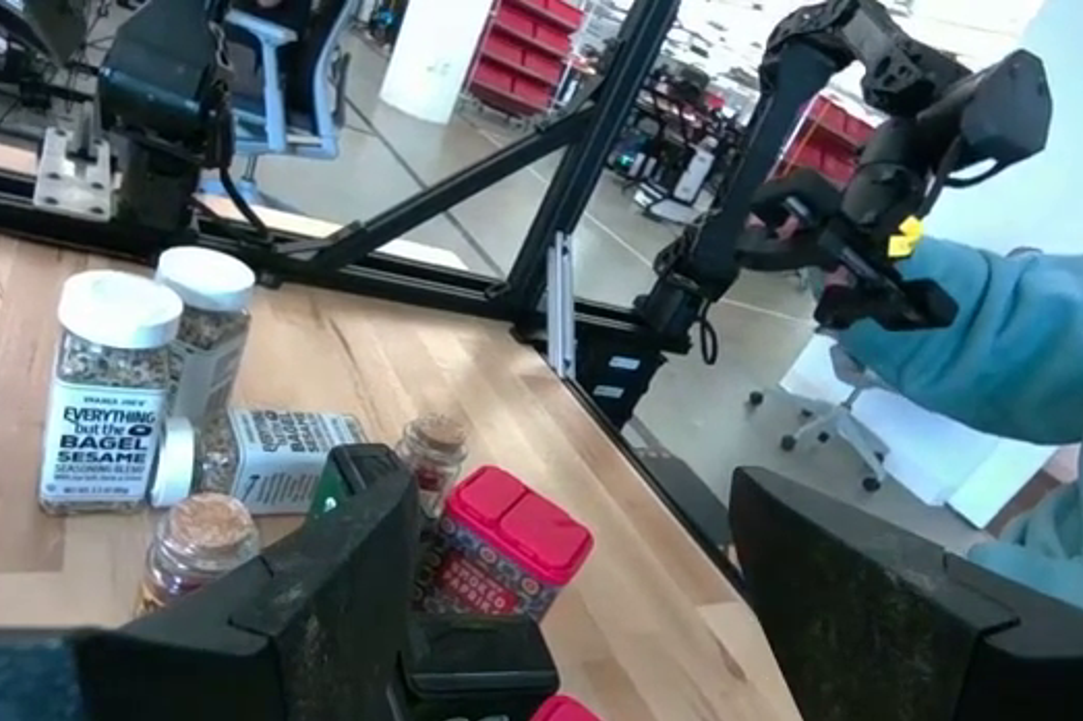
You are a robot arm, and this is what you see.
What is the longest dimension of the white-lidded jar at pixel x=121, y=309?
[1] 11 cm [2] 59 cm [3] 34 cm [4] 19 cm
[1]
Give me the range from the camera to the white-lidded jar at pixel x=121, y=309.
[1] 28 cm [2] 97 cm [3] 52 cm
[1]
